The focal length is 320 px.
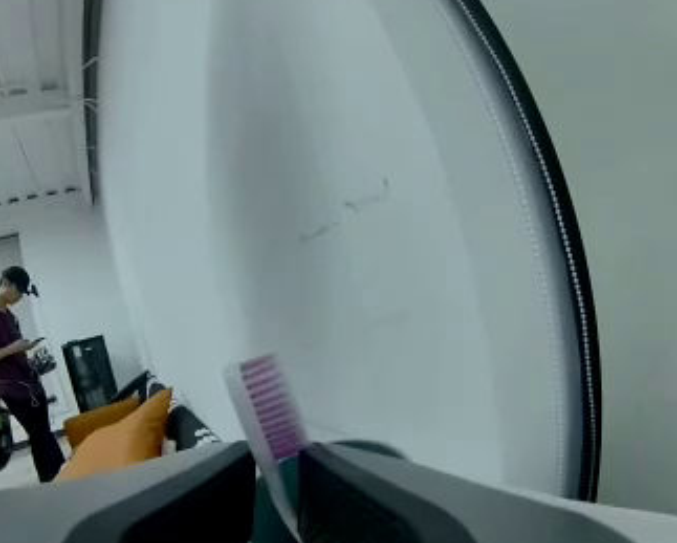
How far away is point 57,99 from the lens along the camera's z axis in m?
1.627

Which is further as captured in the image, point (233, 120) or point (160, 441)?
point (160, 441)

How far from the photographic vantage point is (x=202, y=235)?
1.626 ft

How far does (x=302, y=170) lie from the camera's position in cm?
26.1

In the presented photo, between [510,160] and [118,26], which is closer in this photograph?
[510,160]

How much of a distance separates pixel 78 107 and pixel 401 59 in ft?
8.897

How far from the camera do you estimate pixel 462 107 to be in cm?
21.3

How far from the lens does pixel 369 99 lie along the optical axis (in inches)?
7.67

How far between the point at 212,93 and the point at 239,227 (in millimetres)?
183

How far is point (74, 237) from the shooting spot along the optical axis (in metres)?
2.972

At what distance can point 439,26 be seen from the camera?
23.7 centimetres

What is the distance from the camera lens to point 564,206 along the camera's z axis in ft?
0.847

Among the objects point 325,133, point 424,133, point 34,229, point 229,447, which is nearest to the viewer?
point 229,447

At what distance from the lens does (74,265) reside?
2.924 metres

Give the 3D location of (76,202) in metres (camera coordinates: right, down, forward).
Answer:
(-3.167, -0.927, 3.043)

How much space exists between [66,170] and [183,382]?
127.55 inches

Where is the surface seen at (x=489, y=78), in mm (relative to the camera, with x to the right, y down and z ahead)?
(144, -177, 267)

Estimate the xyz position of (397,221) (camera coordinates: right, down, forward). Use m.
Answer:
(0.037, -0.032, 0.202)

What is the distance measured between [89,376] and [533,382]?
11.575 ft

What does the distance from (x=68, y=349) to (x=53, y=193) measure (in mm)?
2016

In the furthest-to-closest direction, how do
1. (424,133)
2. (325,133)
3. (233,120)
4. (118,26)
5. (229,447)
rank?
(118,26) > (233,120) > (325,133) > (424,133) > (229,447)

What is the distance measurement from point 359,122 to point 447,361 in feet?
0.539

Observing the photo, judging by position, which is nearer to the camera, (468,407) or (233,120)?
(468,407)
